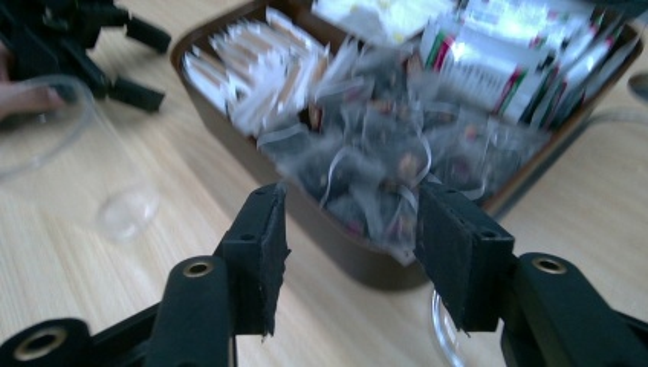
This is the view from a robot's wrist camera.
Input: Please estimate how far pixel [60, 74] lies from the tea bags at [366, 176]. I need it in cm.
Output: 24.7 cm.
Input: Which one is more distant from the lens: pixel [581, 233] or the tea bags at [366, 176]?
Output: Pixel [581, 233].
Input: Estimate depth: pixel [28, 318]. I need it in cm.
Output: 20.9 cm.
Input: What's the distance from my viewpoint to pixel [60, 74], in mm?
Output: 248 mm.
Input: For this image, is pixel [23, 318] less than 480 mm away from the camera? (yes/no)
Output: Yes.
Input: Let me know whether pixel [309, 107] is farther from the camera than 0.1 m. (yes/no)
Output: Yes.
